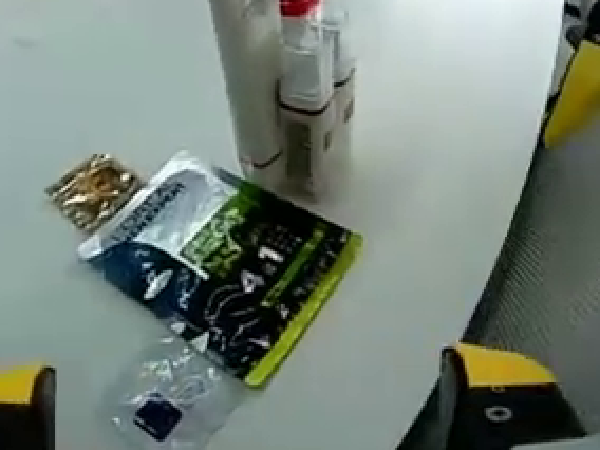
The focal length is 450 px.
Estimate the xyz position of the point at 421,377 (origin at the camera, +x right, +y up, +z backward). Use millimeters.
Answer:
(71, -88, -240)

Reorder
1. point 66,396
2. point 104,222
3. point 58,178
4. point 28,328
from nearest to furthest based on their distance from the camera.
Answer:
point 66,396
point 28,328
point 104,222
point 58,178

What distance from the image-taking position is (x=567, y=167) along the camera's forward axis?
1.005ft

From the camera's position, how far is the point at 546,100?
14.65 inches

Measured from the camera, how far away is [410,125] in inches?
14.01

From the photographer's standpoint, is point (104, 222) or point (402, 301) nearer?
point (402, 301)

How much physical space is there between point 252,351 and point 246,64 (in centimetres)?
16.0

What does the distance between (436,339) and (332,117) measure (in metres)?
0.149

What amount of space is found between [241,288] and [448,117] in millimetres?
226

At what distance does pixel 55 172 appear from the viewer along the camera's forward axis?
13.16 inches

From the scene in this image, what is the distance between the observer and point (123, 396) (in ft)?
0.760

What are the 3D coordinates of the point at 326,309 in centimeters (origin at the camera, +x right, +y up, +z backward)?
(1.7, -5.1, -26.6)

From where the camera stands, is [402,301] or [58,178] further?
[58,178]

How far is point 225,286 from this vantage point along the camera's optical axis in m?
0.273

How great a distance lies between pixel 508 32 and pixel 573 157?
21.6 centimetres

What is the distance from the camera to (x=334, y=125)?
0.281 meters

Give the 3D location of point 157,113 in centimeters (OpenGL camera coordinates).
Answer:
(-12.7, 9.9, -37.4)

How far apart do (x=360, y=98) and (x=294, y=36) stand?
0.158 m

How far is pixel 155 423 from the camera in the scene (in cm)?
22.3

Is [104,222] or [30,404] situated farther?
[104,222]

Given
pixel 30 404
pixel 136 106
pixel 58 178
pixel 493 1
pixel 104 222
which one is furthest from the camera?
pixel 493 1

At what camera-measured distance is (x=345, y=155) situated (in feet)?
1.059

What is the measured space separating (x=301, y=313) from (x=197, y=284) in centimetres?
6.7
